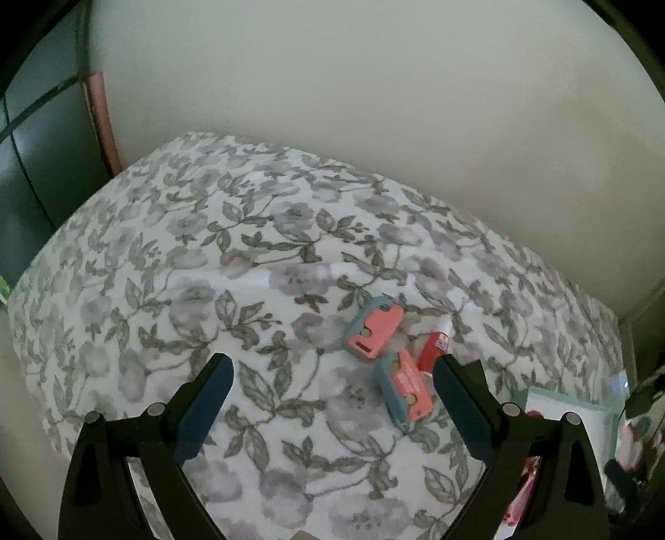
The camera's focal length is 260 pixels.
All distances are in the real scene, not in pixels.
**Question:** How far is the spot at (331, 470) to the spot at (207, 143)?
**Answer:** Approximately 26.5 inches

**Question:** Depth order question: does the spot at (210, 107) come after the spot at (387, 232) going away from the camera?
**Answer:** Yes

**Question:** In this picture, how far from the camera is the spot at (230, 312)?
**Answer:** Approximately 10.4 inches

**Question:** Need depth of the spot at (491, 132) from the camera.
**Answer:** Approximately 12.4 inches

